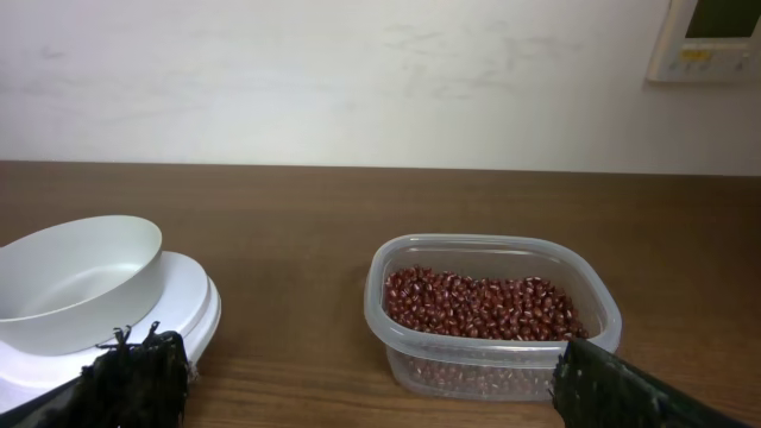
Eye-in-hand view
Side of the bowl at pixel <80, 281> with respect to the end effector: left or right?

Left.

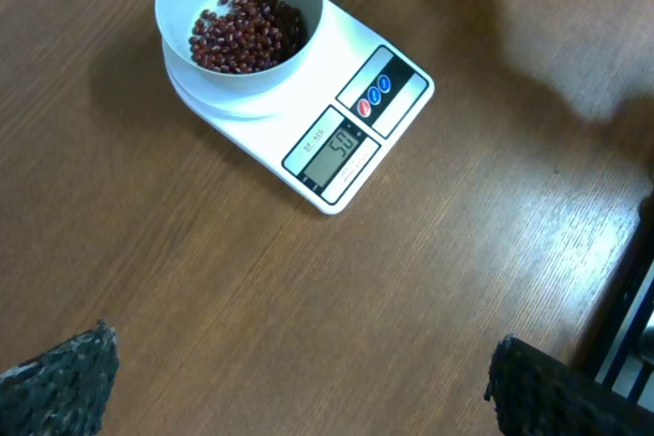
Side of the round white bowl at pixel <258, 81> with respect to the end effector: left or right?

Left.

